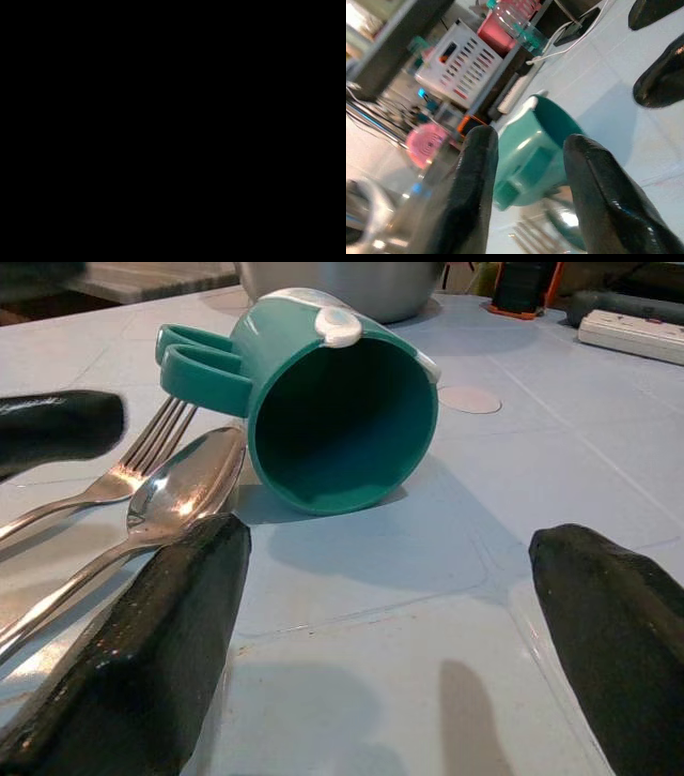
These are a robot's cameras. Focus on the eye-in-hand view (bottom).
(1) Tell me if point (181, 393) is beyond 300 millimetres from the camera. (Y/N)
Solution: N.
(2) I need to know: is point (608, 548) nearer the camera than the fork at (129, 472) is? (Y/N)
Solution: Y.
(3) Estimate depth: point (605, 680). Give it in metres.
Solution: About 0.073 metres.
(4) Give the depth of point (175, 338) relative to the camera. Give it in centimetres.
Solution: About 17.4 centimetres.
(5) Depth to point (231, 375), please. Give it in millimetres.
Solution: About 161 millimetres.
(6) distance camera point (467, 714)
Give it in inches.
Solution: About 5.1 inches.
